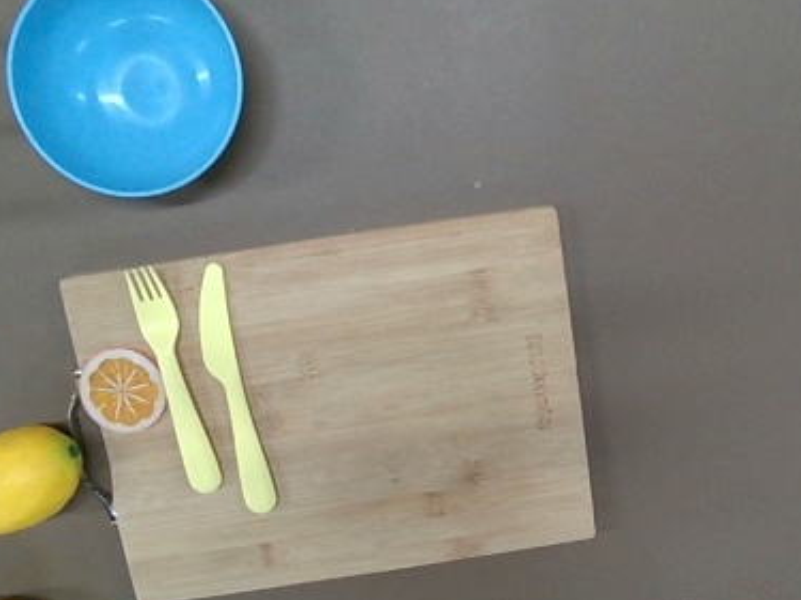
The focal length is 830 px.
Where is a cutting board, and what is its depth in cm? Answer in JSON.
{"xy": [406, 355], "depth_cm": 55.8}
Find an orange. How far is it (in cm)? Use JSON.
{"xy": [122, 393], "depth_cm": 55.0}
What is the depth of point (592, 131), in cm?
54.9
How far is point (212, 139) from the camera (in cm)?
50.8
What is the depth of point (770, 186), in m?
0.562
